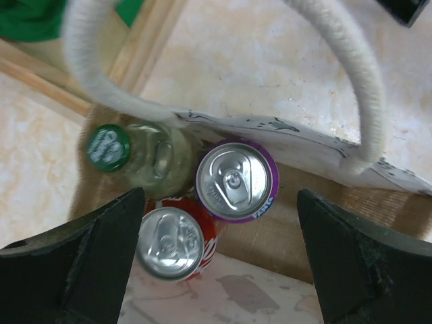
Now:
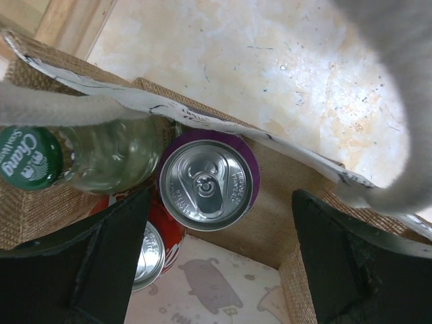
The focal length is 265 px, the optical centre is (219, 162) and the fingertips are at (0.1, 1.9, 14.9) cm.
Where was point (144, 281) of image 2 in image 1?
[184, 274]
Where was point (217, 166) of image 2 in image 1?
[241, 164]
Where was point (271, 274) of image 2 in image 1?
[306, 287]
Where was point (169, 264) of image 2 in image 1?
[208, 257]
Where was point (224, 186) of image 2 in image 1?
[248, 180]
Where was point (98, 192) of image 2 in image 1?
[146, 193]
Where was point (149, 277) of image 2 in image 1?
[189, 269]
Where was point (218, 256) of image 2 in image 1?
[252, 273]
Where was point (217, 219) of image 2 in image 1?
[244, 210]
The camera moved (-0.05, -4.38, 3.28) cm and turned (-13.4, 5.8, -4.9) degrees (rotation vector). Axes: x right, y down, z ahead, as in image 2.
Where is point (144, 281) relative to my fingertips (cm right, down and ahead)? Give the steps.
Match in image 1: (184, 274)
Lens distortion: small
Corrected for the turn = (184, 274) rotated by (13.4, -5.8, 4.9) degrees = (153, 204)
Parallax in y = 204 - 281 = -77 px
Pixels from centre = 204 - 162 = 42 px
Depth = (focal length * move down - pixels from centre * move ahead) / parallax = (265 * (-4.38) - 42 * 3.28) / (-77) = (-1160.7 - 137.76) / (-77) = -1298.46 / (-77) = 16.9 cm
Right of the camera: about -4.9 cm
Down from the camera: about 7.7 cm
Offset = (right, down, depth) - fingertips = (-4.9, 7.7, 16.9) - (0.1, 1.9, 14.9) = (-5.0, 5.8, 2.0) cm
Would closing now pinch that exact spot? no
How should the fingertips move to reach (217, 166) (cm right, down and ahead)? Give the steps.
Match in image 1: (241, 164)
Lens distortion: small
Corrected for the turn = (241, 164) rotated by (13.4, -5.8, 4.9) degrees = (217, 102)
Parallax in y = 102 - 166 = -64 px
Pixels from centre = 102 - 162 = -60 px
Depth = (focal length * move down - pixels from centre * move ahead) / parallax = (265 * (-4.38) - (-60) * 3.28) / (-64) = (-1160.7 - (-196.8)) / (-64) = -963.9 / (-64) = 15.1 cm
Right of the camera = (x - centre x) * depth / focal length = (217 - 219) * 15.1 / 265 = -0.1 cm
Down from the camera = (y - centre y) * depth / focal length = (166 - 162) * 15.1 / 265 = 0.2 cm
Offset = (right, down, depth) - fingertips = (-0.1, 0.2, 15.1) - (0.1, 1.9, 14.9) = (-0.2, -1.7, 0.2) cm
Would closing now pinch that exact spot? maybe
